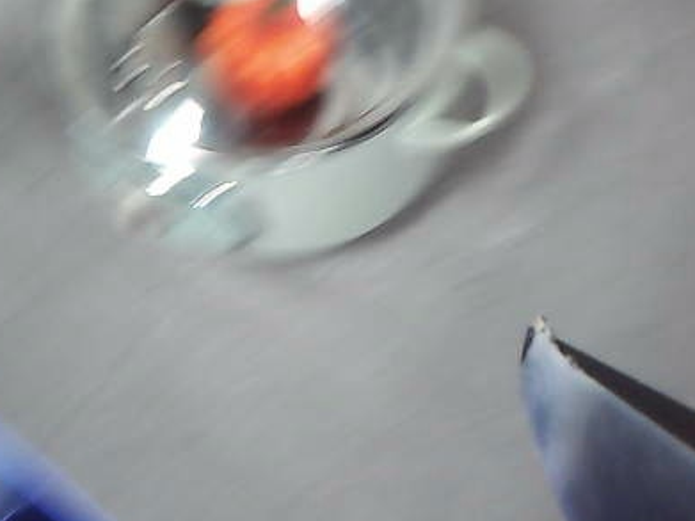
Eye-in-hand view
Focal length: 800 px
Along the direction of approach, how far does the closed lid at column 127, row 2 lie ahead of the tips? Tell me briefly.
430 millimetres forward.
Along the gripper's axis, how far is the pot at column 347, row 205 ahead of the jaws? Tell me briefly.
302 millimetres from the fingertips.
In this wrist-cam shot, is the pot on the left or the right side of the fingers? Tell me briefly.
Easy: right.
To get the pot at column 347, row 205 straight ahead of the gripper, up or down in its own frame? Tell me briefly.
Shift down.
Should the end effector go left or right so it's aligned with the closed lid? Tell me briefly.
Pretty sure it's left.
